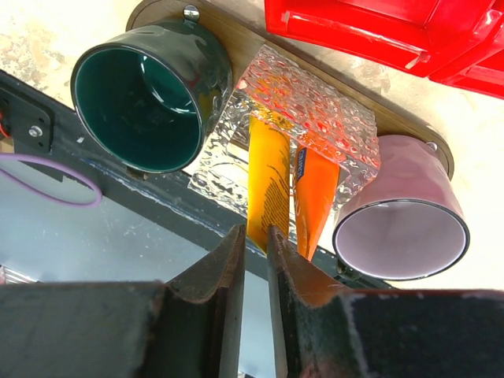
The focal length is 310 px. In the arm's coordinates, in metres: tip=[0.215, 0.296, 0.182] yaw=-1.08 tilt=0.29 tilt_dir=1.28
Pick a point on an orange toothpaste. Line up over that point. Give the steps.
Orange toothpaste: at (316, 173)
Where the gripper would land: (255, 231)
Offset right in the image ≈ 0.025 m
Offset up in the image ≈ 0.002 m
Image right, in the arm's axes = (cos(yaw), sin(yaw)) = (cos(-1.08), sin(-1.08)) = (0.471, -0.882)
Image up, in the arm's axes = (-sin(yaw), cos(yaw)) = (0.882, 0.471)
Move = offset right × image right + offset up × image up = 0.025 × (0.471, -0.882) + 0.002 × (0.882, 0.471) = (0.014, -0.021) m
Goal = tip + move = (0.215, 0.296) + (0.014, -0.021) = (0.229, 0.275) m
Length of the move = √(0.014² + (-0.021)²) = 0.025 m
Already lined up (within 0.02 m)? 0.025 ≥ 0.02, so no
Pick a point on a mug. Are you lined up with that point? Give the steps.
Mug: at (151, 88)
Where the gripper would land: (255, 231)
Offset right in the image ≈ -0.120 m
Offset up in the image ≈ 0.014 m
Image right, in the arm's axes = (cos(yaw), sin(yaw)) = (cos(-1.08), sin(-1.08)) = (0.471, -0.882)
Image up, in the arm's axes = (-sin(yaw), cos(yaw)) = (0.882, 0.471)
Move = offset right × image right + offset up × image up = -0.120 × (0.471, -0.882) + 0.014 × (0.882, 0.471) = (-0.044, 0.112) m
Goal = tip + move = (0.215, 0.296) + (-0.044, 0.112) = (0.171, 0.408) m
Length of the move = √((-0.044)² + 0.112²) = 0.120 m
Lined up (within 0.02 m)? 0.120 ≥ 0.02, so no
